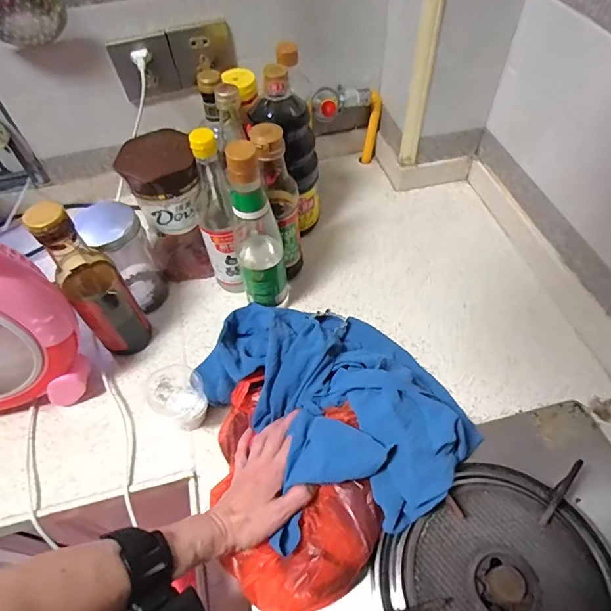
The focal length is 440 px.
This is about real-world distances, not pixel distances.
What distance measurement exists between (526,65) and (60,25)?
63.7 cm

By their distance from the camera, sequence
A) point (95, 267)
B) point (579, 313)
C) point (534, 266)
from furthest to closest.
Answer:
point (534, 266), point (579, 313), point (95, 267)

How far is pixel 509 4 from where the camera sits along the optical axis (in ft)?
1.927

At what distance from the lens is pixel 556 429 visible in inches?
20.33

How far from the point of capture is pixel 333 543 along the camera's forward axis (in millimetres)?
399

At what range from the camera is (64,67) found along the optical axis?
2.062 ft

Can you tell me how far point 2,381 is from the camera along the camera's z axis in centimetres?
50.6

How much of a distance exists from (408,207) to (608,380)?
39.7cm

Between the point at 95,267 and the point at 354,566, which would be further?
the point at 95,267

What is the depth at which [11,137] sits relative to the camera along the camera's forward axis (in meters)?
0.670

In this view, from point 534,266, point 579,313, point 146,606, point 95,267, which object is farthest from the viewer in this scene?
point 534,266

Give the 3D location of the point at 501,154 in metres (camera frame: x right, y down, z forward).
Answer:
(0.318, -0.244, 0.705)

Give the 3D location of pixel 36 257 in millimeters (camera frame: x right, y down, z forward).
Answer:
(-452, -80, 732)

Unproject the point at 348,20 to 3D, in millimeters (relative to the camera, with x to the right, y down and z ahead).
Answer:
(69, -459, 700)

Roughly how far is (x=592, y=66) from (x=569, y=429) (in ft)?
1.408

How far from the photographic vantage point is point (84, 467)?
1.737 ft

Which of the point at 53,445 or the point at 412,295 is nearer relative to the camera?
the point at 53,445

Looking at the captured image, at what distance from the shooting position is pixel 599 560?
0.418m

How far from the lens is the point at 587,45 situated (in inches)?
20.08

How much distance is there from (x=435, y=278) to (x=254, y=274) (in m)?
0.287

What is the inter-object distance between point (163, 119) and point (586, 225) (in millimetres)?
654

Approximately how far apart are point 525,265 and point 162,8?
0.650 m

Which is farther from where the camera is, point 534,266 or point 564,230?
point 534,266
